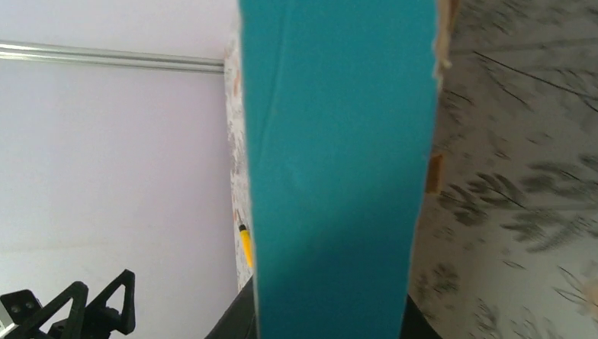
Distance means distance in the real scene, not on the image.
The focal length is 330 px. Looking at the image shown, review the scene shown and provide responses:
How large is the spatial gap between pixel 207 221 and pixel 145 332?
0.919 ft

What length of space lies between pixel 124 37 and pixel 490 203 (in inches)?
32.43

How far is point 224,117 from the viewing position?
2.892ft

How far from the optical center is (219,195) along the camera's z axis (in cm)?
83.9

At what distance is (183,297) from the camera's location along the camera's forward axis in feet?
2.524

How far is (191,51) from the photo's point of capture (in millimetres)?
830

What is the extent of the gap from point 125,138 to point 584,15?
84.7 centimetres

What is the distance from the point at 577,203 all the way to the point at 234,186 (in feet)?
2.217

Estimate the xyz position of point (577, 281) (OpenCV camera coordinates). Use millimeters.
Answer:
(102, 41, 118)

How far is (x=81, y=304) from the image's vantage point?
32.8 centimetres

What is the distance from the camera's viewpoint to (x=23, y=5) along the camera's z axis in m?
0.610

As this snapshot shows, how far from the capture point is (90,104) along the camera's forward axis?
770 millimetres

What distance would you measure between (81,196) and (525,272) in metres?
0.834

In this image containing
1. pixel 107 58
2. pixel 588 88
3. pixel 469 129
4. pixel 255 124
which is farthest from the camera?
pixel 107 58

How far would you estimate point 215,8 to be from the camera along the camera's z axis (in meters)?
0.680

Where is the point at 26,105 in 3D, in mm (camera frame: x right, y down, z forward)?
(-607, -141, 722)

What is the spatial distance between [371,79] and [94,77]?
914 millimetres

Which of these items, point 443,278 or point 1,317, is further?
point 1,317

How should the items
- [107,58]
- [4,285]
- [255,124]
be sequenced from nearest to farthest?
[255,124] → [4,285] → [107,58]

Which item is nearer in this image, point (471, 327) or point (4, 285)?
point (471, 327)

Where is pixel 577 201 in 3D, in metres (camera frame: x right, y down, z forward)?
(0.101, 0.012, 0.118)

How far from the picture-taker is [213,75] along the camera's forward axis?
0.892 metres

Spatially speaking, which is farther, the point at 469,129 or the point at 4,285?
the point at 4,285
